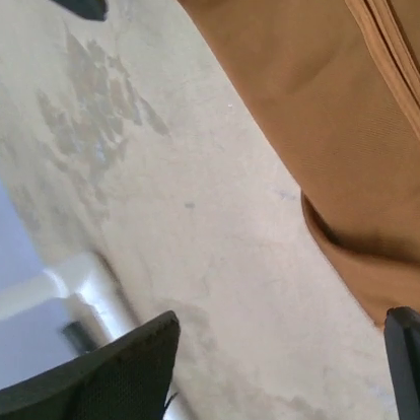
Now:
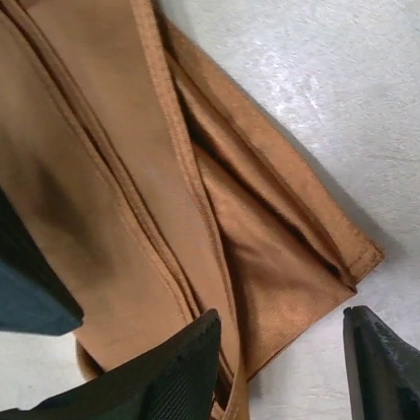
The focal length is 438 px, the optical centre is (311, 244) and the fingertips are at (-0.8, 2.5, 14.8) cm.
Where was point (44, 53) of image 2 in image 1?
out of view
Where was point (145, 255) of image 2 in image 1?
[393, 92]
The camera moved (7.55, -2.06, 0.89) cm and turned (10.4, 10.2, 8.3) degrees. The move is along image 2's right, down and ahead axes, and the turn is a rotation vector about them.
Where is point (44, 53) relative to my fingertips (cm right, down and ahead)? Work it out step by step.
Same point in image 1: out of view, so can't triangulate
Estimated depth ≈ 18.6 cm
Right of the camera ≈ -11.5 cm
Down from the camera ≈ -8.3 cm
Offset = (right, down, depth) - fingertips = (-11.5, -8.3, 18.6) - (-0.8, 2.5, 14.8) = (-10.7, -10.8, 3.8) cm
Between the fingers? no
